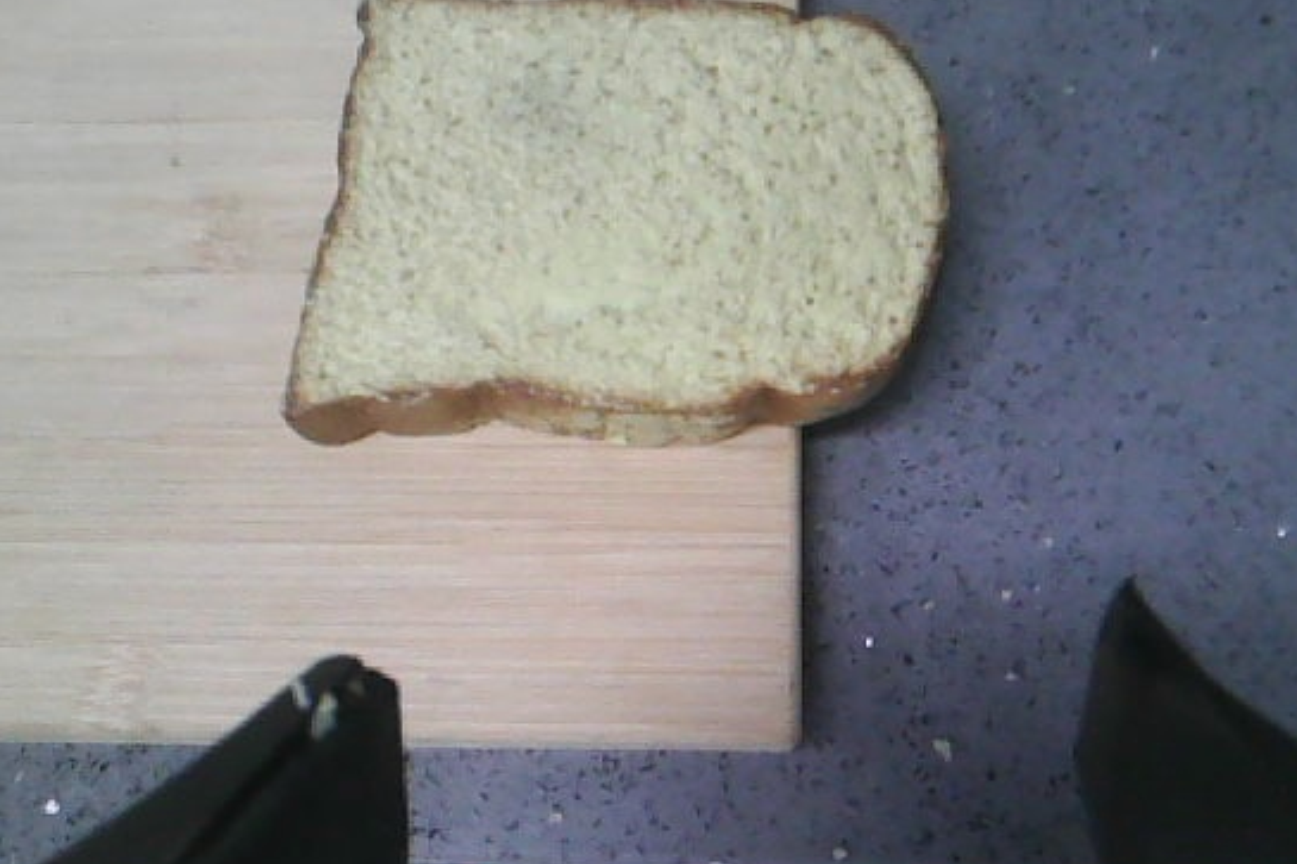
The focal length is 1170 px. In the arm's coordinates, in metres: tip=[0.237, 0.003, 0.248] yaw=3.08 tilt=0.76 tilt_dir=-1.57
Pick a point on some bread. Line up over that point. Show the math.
Bread: at (641, 222)
Going straight down, the gripper lands at: (786, 824)
Error right in the image ≈ -0.026 m
Error up in the image ≈ 0.127 m
Image right, in the arm's axes = (cos(yaw), sin(yaw)) = (cos(3.08), sin(3.08)) = (-0.998, 0.062)
Image up, in the arm's axes = (-sin(yaw), cos(yaw)) = (-0.062, -0.998)
Move = error right × image right + error up × image up = -0.026 × (-0.998, 0.062) + 0.127 × (-0.062, -0.998) = (0.018, -0.128) m
Goal = tip + move = (0.237, 0.003) + (0.018, -0.128) = (0.255, -0.125) m
Length of the move = √(0.018² + (-0.128)²) = 0.129 m
Lined up already (within 0.02 m)? 0.129 ≥ 0.02, so no
